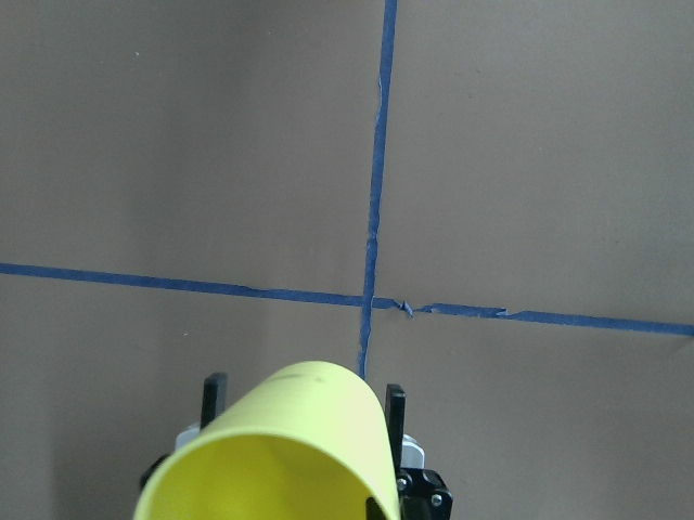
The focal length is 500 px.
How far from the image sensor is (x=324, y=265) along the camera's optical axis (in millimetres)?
454

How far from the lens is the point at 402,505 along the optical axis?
0.19 m

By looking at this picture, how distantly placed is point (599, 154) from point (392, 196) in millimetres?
182

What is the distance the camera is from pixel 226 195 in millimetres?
449

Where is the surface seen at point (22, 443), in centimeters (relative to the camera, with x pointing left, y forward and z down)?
(31.8, 48.7, 18.1)

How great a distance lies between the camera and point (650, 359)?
45.3 cm

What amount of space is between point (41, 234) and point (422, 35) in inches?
15.13

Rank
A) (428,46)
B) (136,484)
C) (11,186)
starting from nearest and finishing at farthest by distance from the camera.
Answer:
(428,46) < (11,186) < (136,484)

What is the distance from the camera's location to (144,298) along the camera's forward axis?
18.25 inches

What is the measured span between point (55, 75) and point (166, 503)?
41.7 cm

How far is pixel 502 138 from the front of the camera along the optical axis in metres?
0.43

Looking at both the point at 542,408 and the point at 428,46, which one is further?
the point at 542,408

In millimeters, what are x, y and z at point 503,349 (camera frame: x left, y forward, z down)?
(-142, 457, 83)

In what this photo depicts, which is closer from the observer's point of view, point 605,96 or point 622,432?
point 605,96

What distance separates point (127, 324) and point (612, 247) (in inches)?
17.52

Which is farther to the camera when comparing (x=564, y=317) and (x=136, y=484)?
(x=136, y=484)

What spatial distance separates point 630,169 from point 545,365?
0.19 m

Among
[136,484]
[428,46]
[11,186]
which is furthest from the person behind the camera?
[136,484]

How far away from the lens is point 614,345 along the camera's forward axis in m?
0.45

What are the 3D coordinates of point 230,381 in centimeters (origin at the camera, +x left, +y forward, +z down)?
(11.1, 47.1, 11.6)

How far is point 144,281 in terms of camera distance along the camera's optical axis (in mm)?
461

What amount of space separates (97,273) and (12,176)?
0.378 feet

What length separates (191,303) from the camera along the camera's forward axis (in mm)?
462
